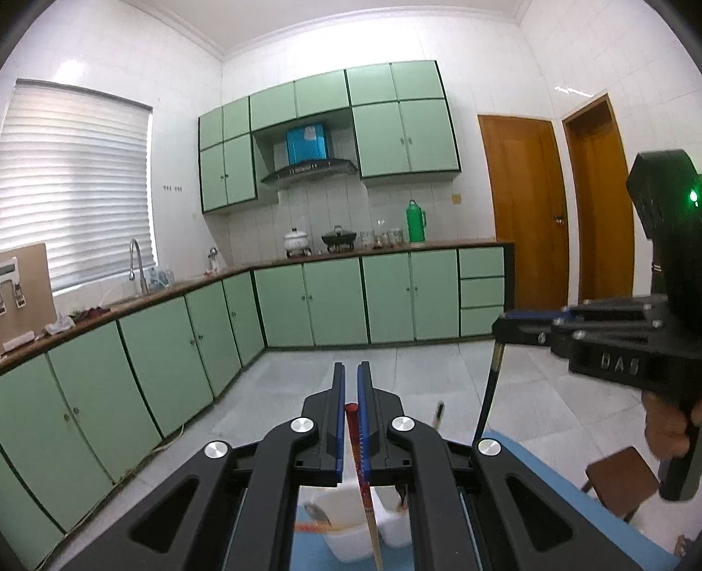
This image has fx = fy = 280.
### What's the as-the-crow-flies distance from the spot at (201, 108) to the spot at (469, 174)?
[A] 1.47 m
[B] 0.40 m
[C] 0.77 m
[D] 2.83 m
D

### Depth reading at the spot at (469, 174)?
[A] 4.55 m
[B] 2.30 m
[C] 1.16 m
B

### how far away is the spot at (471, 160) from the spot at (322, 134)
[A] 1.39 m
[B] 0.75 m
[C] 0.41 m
A

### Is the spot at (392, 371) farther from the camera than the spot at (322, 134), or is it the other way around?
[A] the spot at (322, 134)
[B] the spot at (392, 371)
A

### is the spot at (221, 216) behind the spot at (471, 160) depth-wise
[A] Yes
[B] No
A

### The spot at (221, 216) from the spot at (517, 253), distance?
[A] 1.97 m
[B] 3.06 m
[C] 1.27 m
B

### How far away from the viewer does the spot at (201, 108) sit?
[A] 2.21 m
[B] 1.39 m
A

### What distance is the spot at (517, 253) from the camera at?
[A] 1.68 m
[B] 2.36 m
B

